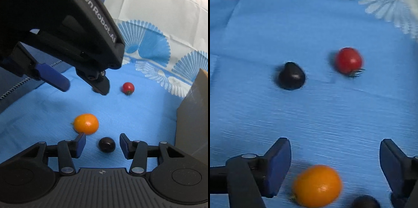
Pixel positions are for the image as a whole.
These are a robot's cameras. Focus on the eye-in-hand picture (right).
Input: Could a parallel gripper set to 2 centimeters close around the red cherry tomato seen at (x=349, y=60)?
Output: No.
Input: Measure how far the blue cloth seen at (x=256, y=111) and the red cherry tomato seen at (x=349, y=60) are from each other. A rough figure will do. Reply in plain English.
Output: Straight-line distance, the blue cloth seen at (x=256, y=111) to the red cherry tomato seen at (x=349, y=60): 12 centimeters.
Input: Give the 3D distance separating the dark grape seen at (x=366, y=206) and the orange fruit seen at (x=317, y=185). A rough figure will do. Reply in plain English.
Output: The segment joining the dark grape seen at (x=366, y=206) and the orange fruit seen at (x=317, y=185) has a length of 5 centimeters.
Input: which one is more distant the dark grape seen at (x=366, y=206) or the blue cloth seen at (x=256, y=111)
Reply in plain English.
Output: For the dark grape seen at (x=366, y=206) versus the blue cloth seen at (x=256, y=111), the deeper object is the blue cloth.
